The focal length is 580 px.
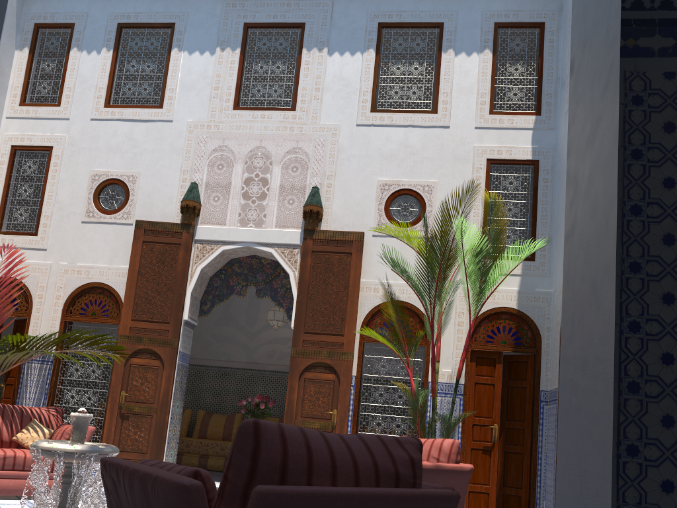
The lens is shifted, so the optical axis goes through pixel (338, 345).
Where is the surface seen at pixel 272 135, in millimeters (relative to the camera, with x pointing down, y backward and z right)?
(-2072, -5710, -649)

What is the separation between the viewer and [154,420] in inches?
210

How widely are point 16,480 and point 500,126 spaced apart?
16.6 ft

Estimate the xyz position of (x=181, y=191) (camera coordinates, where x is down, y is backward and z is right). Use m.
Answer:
(-1.52, -5.73, -1.55)

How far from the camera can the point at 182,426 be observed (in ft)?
24.5

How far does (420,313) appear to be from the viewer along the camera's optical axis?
17.2ft

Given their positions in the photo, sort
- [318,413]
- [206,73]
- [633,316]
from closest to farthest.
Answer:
[633,316]
[318,413]
[206,73]

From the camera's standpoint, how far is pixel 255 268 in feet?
19.0

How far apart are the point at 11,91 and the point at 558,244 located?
19.0 feet

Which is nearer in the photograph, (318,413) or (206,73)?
(318,413)

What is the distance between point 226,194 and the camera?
5669mm

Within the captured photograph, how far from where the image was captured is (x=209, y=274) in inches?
227

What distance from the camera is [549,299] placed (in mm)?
5133

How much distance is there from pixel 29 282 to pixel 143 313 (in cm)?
130

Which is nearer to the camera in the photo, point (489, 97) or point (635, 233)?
point (635, 233)

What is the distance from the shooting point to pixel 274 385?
7669mm

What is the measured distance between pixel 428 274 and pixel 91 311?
11.2ft

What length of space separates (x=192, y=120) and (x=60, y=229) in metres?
1.73

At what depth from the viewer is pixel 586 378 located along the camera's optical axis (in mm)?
462

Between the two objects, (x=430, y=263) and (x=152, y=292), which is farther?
(x=152, y=292)

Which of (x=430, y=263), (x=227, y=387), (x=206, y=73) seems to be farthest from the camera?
(x=227, y=387)

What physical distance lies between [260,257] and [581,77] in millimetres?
5395

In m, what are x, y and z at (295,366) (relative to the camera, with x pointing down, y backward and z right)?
(0.19, -5.24, -0.39)
